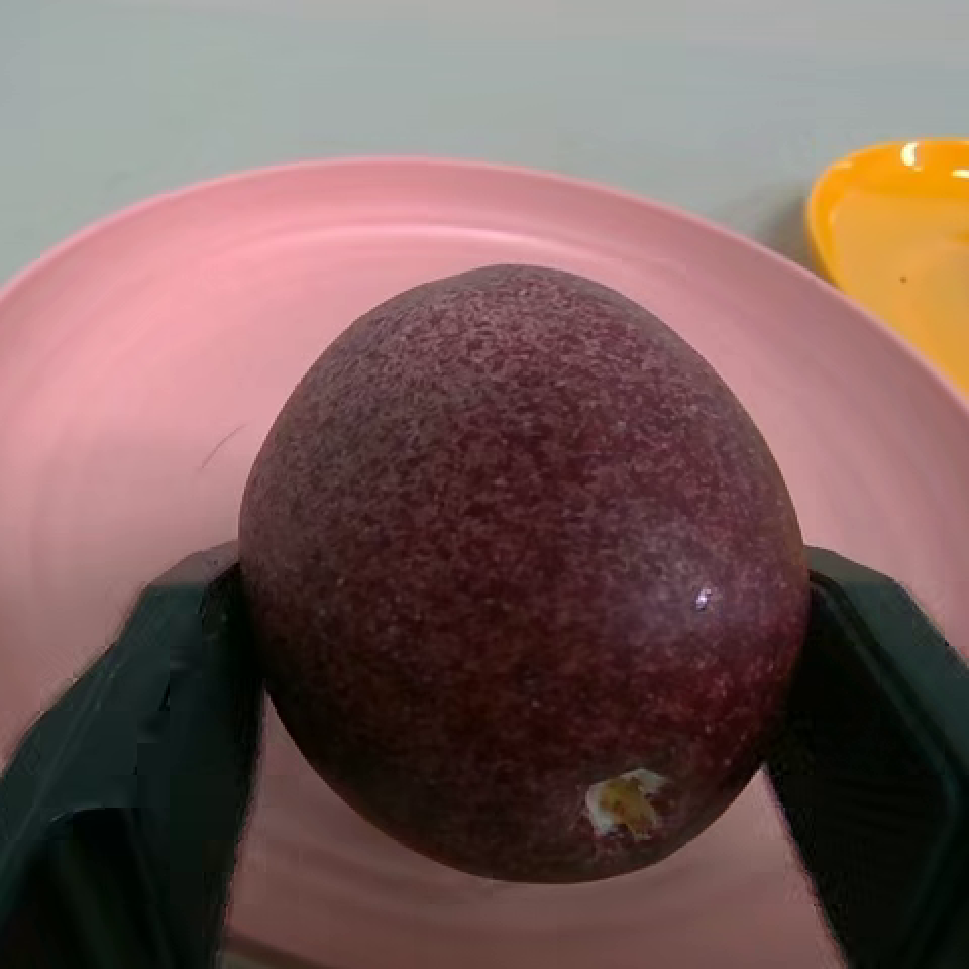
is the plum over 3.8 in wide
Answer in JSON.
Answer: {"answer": false}
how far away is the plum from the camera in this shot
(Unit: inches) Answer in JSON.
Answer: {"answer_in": 2.7}
